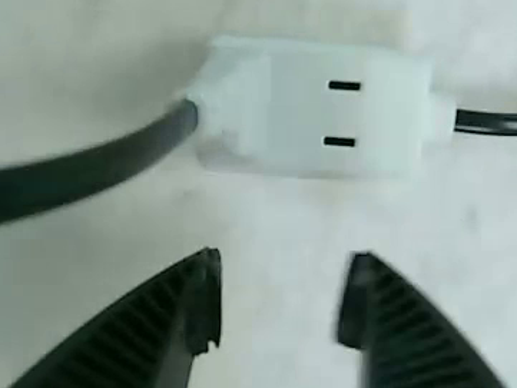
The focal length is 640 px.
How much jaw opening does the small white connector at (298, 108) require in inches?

Roughly 1.1 inches.

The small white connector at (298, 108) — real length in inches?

Somewhere around 2.3 inches.

